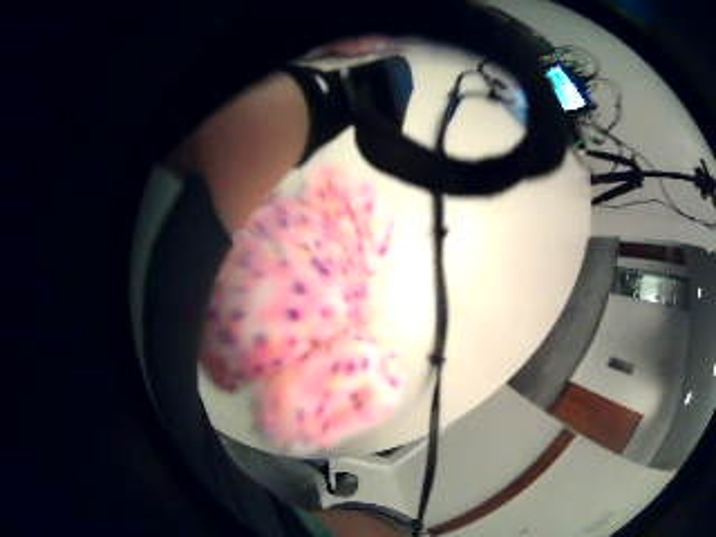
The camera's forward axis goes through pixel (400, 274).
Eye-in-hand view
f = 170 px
Quick one: the spot at pixel x=520, y=278 nearer the lens than the spot at pixel x=432, y=144? Yes or no? -> No.
From the camera, how far is the spot at pixel x=417, y=352? Roughly is fine. -> 146 millimeters.
Checking: how far is the spot at pixel x=520, y=278 from the spot at pixel x=437, y=135? Roughly is fine. -> 179 millimeters.
What is the distance between the camera and the spot at pixel x=428, y=354? Roughly is fine. -> 150 millimeters.
The spot at pixel x=437, y=135 — depth? Roughly is fine. -> 131 millimeters.
Give the depth of the spot at pixel x=392, y=224 relative to the camera. Roughly is fine. -> 130 millimeters.
In this picture, how far from the camera is the spot at pixel x=437, y=133? Roughly is fine. -> 131 millimeters.
I'm wondering how far the spot at pixel x=417, y=352 is from the spot at pixel x=437, y=133. Roughly is fine. -> 211 millimeters.
